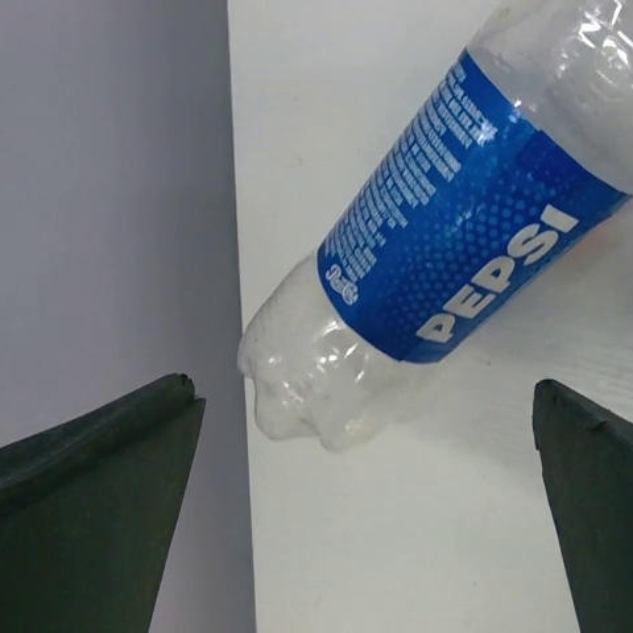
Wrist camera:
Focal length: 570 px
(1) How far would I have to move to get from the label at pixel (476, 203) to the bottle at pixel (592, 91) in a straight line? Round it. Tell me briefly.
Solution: My estimate is 4 centimeters.
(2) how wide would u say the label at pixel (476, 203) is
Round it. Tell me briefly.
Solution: That'd be about 5 centimeters.
